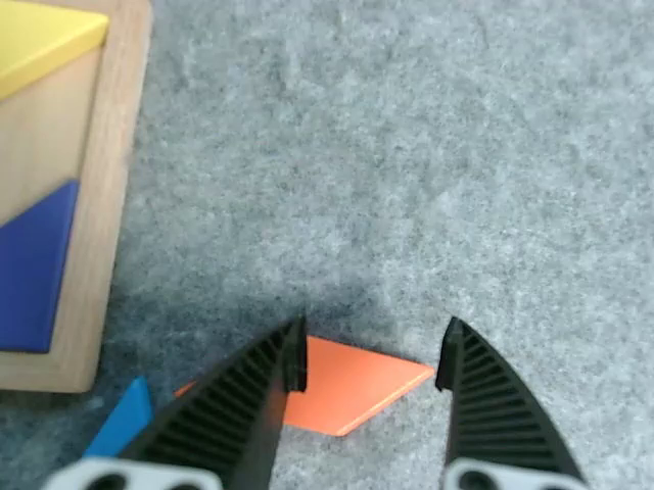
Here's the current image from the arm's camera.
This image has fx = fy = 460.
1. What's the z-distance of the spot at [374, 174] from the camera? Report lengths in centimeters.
15.7
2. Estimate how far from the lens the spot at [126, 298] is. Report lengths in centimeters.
13.5
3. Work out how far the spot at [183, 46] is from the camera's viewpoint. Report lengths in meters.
0.154
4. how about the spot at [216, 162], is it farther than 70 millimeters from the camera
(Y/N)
Y
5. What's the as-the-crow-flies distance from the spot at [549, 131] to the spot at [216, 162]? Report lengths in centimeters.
12.2
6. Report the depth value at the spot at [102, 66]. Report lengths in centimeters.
13.9
